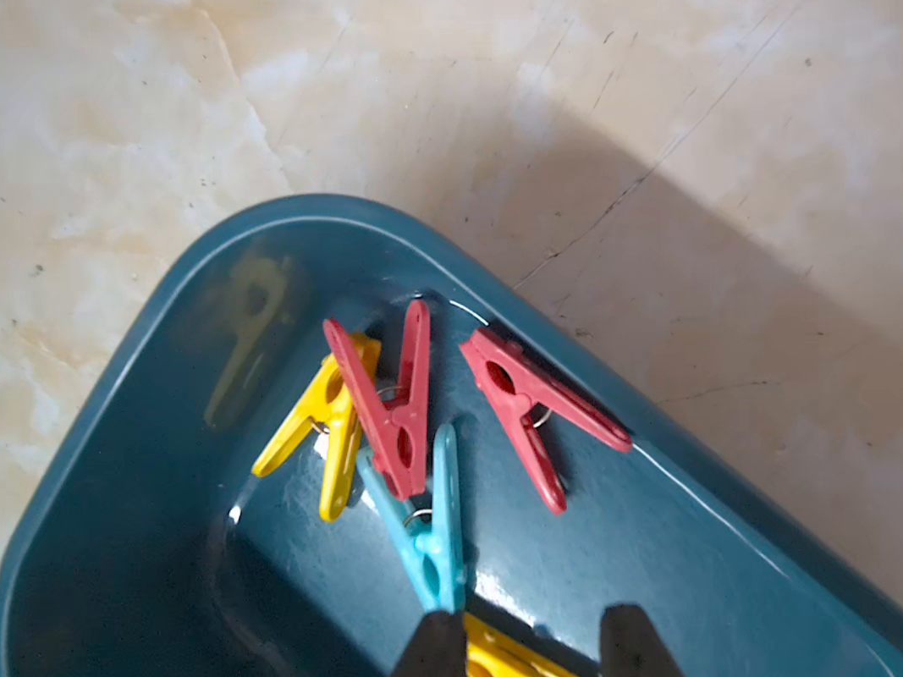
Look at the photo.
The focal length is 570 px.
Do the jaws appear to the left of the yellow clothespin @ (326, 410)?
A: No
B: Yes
A
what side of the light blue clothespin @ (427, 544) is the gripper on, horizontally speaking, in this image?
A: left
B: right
B
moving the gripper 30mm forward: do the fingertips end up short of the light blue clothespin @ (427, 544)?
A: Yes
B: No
A
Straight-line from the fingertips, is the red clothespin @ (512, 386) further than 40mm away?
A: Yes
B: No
A
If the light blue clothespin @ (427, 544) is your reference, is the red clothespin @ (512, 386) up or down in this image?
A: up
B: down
A
